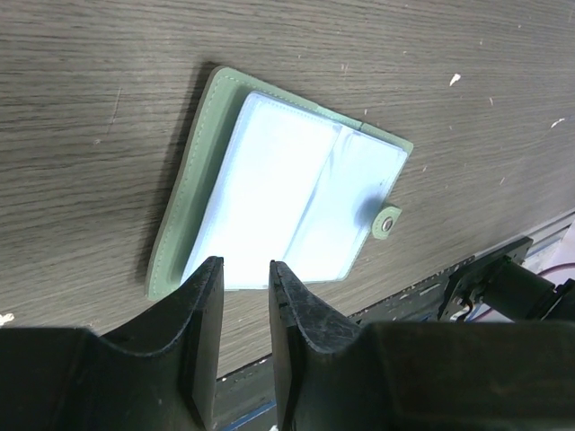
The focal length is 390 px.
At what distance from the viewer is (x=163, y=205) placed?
15.9cm

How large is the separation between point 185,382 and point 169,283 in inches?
4.57

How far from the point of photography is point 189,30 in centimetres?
13.3

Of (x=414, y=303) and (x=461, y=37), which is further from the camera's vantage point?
(x=414, y=303)

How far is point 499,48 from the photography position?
276mm

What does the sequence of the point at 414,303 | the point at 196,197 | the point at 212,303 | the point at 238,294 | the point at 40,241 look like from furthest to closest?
1. the point at 414,303
2. the point at 238,294
3. the point at 196,197
4. the point at 40,241
5. the point at 212,303

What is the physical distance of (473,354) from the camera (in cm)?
3.3

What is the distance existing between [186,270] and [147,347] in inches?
4.41

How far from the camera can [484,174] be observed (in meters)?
0.366

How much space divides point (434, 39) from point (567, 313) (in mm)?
355

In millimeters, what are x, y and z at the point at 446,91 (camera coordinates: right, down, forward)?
(101, -80, 258)

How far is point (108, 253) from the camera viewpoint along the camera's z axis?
15.3 centimetres

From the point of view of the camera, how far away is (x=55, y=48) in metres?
0.109

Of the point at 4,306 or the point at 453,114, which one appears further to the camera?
the point at 453,114

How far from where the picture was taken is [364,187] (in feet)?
0.758

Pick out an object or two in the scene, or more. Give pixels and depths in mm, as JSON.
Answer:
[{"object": "wood-grain table", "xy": [4, 135], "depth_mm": 110}]

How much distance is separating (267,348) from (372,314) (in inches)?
4.90

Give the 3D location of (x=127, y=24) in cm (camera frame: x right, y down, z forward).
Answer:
(-5.1, -6.1, 11.9)
